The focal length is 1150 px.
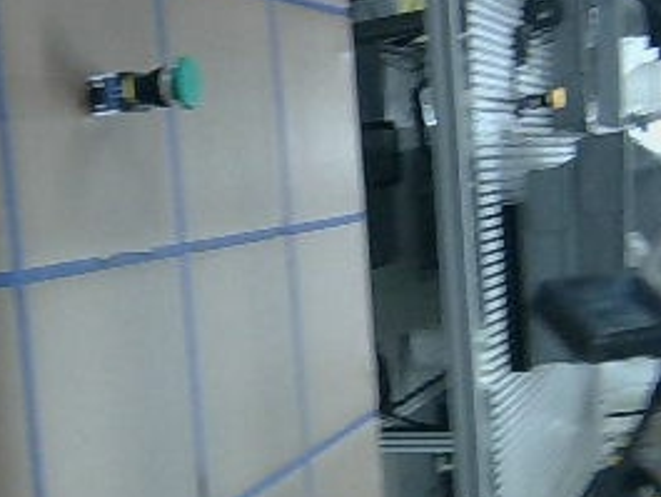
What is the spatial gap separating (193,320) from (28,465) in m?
0.259

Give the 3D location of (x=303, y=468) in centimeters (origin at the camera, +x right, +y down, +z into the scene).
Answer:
(-2.9, 23.6, 123.9)

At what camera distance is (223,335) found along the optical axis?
1.107 meters

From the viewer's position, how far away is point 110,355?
3.090ft

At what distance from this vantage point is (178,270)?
1045 millimetres

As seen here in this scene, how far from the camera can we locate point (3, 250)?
82.0 cm

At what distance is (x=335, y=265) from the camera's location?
1354 millimetres

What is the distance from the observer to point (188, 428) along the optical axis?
1.050 meters

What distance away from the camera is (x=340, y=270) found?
4.491 ft

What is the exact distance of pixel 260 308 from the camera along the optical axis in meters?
1.182

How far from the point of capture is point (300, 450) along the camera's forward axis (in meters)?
1.244

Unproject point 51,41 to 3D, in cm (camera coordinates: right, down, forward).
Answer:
(-21.6, -16.1, 88.6)

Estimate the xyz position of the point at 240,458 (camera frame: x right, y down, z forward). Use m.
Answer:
(-0.087, 0.206, 1.126)
